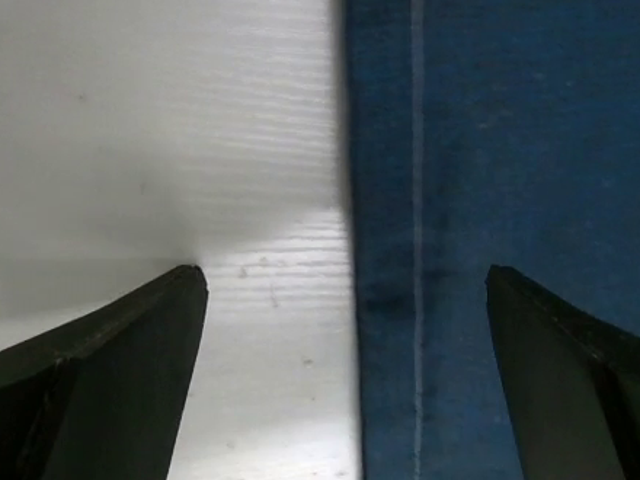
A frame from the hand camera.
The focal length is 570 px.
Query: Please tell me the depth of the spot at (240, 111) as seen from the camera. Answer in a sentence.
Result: In camera coordinates, the spot at (240, 111) has a depth of 13.4 cm.
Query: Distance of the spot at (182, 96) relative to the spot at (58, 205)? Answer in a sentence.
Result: The segment joining the spot at (58, 205) and the spot at (182, 96) has a length of 3.8 cm.
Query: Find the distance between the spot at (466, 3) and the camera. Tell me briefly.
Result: The spot at (466, 3) is at a depth of 13.5 cm.
